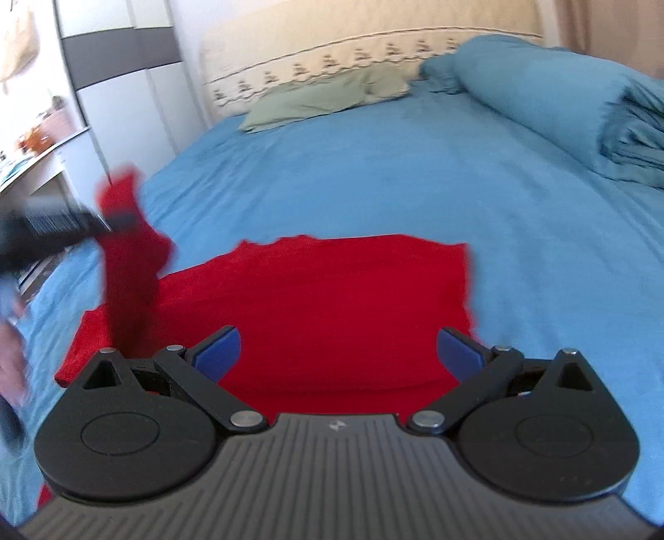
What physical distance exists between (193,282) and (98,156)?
109.7cm

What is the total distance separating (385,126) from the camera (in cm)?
77.5

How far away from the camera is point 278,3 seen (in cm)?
105.8

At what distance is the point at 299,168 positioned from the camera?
0.656m

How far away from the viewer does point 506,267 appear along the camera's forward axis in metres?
0.304

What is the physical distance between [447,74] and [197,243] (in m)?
1.145

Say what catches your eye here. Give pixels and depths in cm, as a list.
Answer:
- white wardrobe (120, 87): 100.0 cm
- blue bed sheet (374, 175): 54.7 cm
- red knitted garment (332, 299): 32.4 cm
- green pillow (328, 97): 106.6 cm
- rolled blue duvet (559, 108): 41.6 cm

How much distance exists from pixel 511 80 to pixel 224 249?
28.99 inches

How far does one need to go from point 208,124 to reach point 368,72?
98.9cm

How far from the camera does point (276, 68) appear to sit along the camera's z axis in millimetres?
1324

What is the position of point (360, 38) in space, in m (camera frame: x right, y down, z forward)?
(0.100, -1.086, 1.193)

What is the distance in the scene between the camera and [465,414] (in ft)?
0.197

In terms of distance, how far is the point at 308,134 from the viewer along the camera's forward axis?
33.74 inches

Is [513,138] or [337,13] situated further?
[337,13]

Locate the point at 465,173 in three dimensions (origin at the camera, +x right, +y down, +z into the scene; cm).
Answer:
(21.5, -15.7, 48.2)

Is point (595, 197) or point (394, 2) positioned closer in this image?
point (595, 197)

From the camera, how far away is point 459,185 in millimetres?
455

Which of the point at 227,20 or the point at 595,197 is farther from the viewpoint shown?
the point at 227,20
